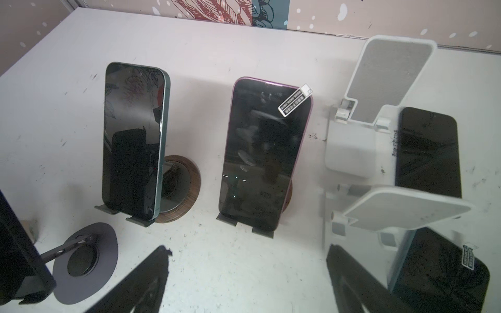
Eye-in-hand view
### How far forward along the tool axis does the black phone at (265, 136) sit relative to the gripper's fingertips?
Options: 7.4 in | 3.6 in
3.6 in

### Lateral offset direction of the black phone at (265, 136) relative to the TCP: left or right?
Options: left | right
right

